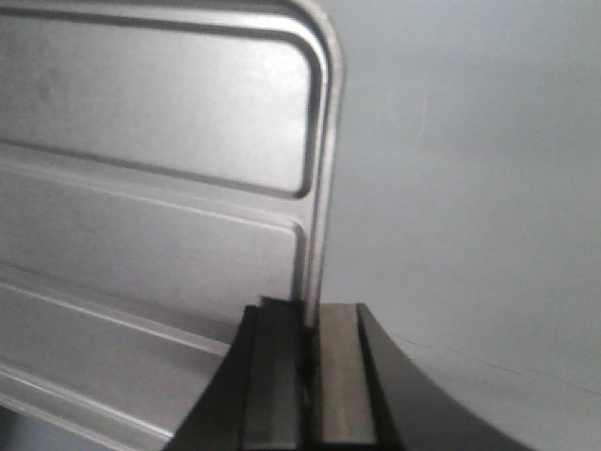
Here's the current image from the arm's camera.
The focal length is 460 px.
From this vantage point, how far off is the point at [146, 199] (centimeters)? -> Around 12.3 centimeters.
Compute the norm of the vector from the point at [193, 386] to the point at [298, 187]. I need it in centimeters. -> Straight line: 6.3 centimeters.
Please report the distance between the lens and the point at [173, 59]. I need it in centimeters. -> That's 11.3 centimeters.
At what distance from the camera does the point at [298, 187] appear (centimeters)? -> It's roughly 11.1 centimeters from the lens.
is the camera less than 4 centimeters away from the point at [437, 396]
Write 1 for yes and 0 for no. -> 0
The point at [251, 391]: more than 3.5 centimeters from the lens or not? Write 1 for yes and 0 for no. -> 1
